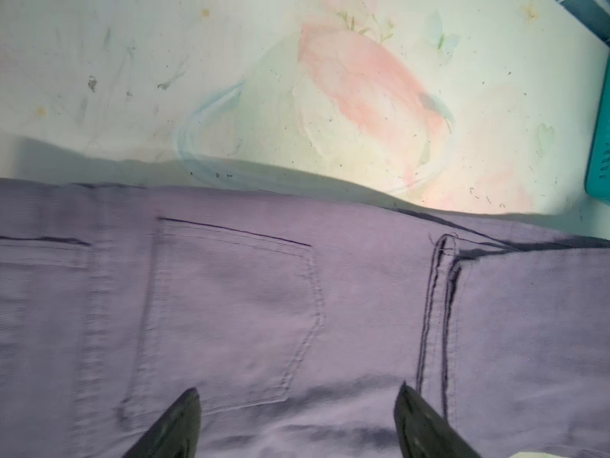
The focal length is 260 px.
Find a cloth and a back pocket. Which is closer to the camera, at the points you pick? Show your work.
Cloth: at (116, 296), depth: about 14.7 cm
Back pocket: at (233, 317), depth: about 17.1 cm
Compare the depths: 14.7 < 17.1
Answer: cloth
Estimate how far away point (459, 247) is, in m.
0.274
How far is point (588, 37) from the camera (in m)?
0.349
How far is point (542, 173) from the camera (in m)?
0.334
